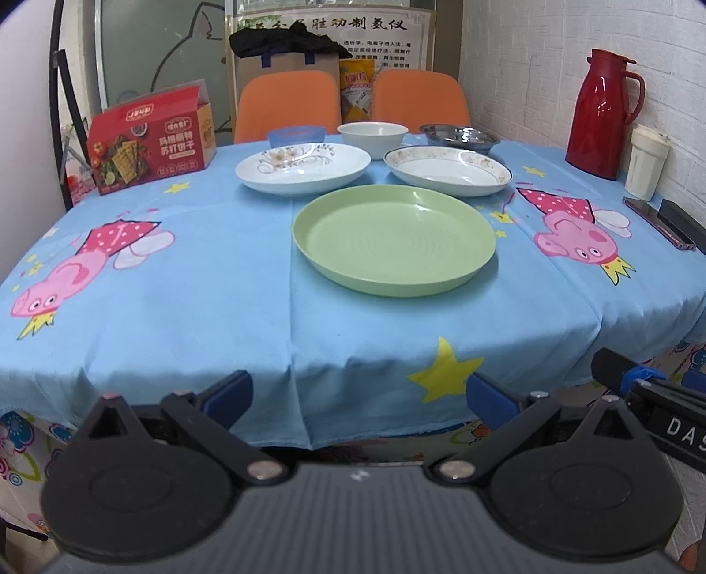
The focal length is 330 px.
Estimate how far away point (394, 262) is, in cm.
28.1
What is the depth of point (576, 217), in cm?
37.8
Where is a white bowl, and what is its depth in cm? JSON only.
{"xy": [378, 138], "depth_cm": 47.0}
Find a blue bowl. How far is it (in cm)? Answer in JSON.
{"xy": [287, 138], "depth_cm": 48.1}
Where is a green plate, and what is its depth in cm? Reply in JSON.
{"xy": [378, 239], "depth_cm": 30.9}
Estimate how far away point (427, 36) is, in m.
1.216
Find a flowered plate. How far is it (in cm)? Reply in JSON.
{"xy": [305, 168], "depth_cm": 47.3}
